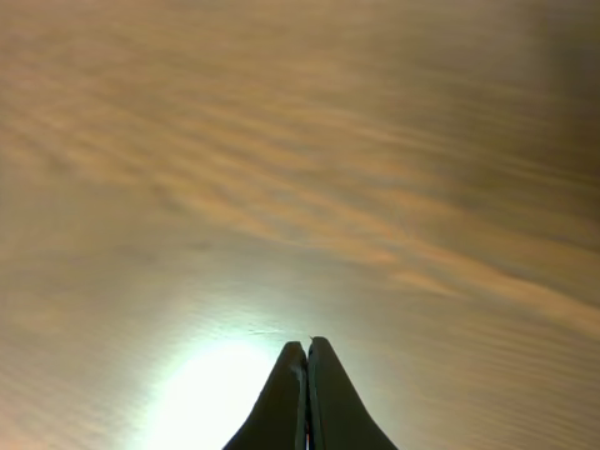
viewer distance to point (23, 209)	28.6 centimetres
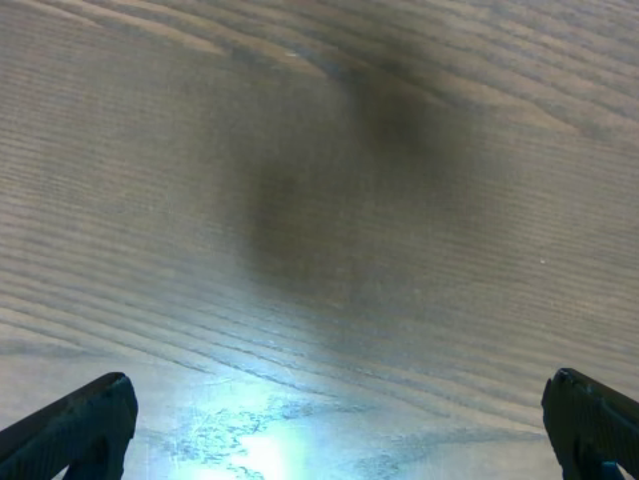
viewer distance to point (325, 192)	25.4 centimetres
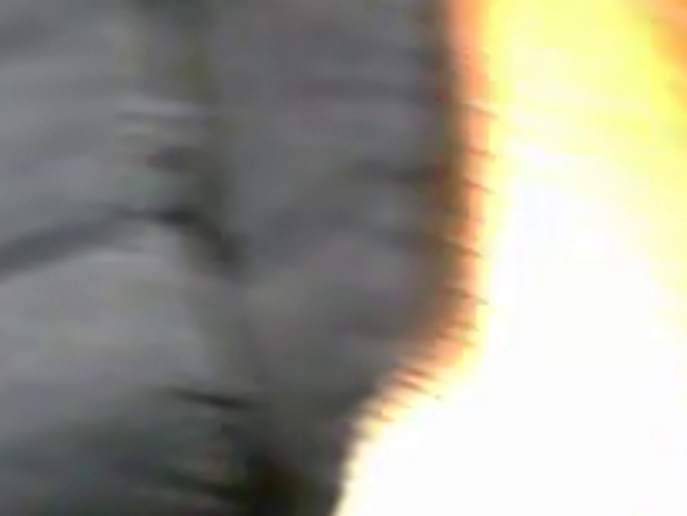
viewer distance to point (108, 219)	18.8 centimetres
